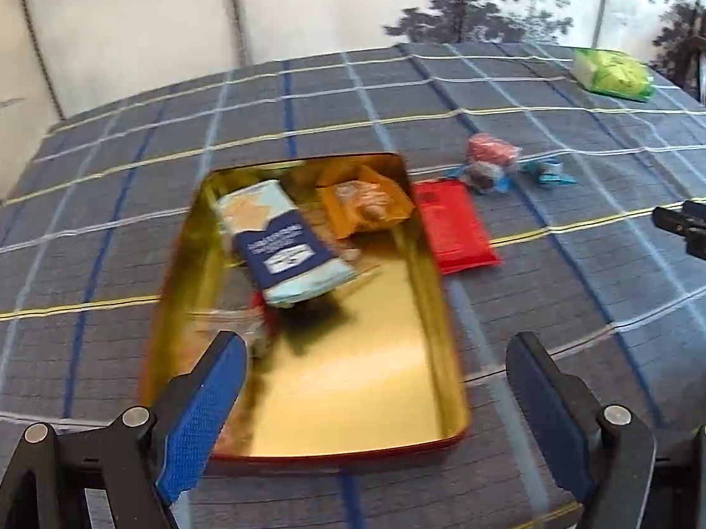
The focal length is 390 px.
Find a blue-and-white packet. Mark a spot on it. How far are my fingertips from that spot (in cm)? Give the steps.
Where the fingertips would meet: pixel (376, 334), depth ~ 13.1 cm
Blue-and-white packet: pixel (285, 246), depth ~ 26.0 cm
Ahead = object depth - fingertip depth = 26.0 - 13.1 = 12.9 cm
Right of the fingertips ~ -6.2 cm
Down from the fingertips ~ -2.6 cm
Straight-line distance = sqrt(ahead**2 + right**2 + down**2) = sqrt(12.9**2 + (-6.2)**2 + (-2.6)**2) = 14.5 cm
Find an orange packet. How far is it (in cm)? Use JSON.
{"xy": [364, 202], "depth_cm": 30.4}
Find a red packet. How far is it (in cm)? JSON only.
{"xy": [452, 227], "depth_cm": 31.4}
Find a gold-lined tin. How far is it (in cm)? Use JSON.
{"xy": [317, 409], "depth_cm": 22.0}
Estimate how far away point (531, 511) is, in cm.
16.7
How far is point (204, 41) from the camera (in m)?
0.701
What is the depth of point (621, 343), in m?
0.241
